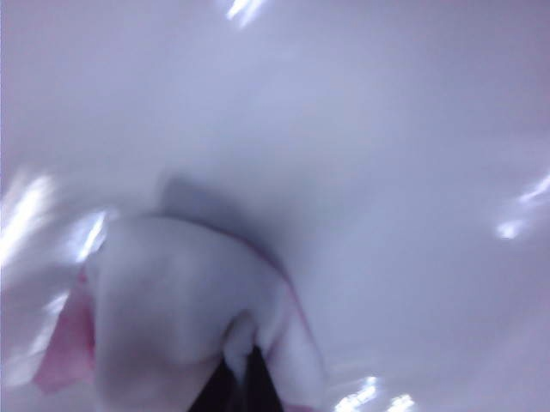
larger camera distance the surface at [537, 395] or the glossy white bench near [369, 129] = The surface at [537, 395]
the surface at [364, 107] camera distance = 95 millimeters
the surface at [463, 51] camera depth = 92 millimeters
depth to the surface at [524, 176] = 103 millimeters
